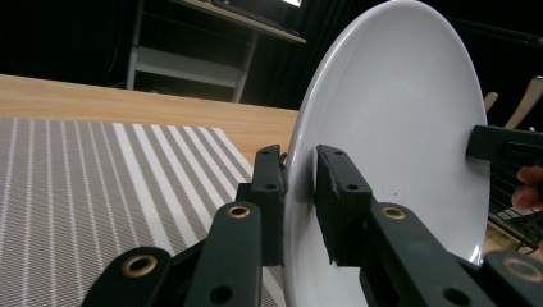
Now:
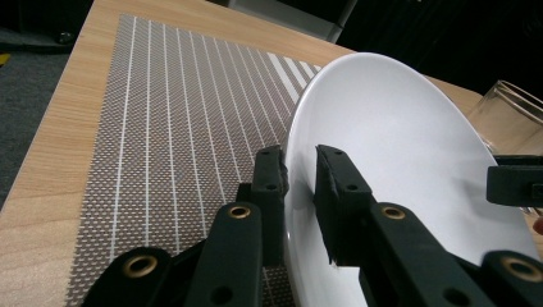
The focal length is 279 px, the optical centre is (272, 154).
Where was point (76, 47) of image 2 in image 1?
out of view
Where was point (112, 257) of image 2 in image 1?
out of view
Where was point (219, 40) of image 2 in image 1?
[55, 121]
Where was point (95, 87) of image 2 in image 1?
out of view
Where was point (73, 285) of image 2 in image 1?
out of view
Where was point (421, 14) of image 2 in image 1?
[315, 51]
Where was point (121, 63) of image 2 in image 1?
out of view
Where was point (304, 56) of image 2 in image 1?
[158, 119]
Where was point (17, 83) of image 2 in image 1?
out of view
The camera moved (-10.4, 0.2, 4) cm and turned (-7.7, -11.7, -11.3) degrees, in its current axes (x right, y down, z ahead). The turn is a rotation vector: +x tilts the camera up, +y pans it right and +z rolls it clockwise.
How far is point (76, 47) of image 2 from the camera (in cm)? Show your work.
In image 1: out of view, so can't triangulate
Depth by eye ≈ 19.6 cm
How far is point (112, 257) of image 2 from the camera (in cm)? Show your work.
In image 1: out of view, so can't triangulate
Depth by eye ≈ 11.0 cm
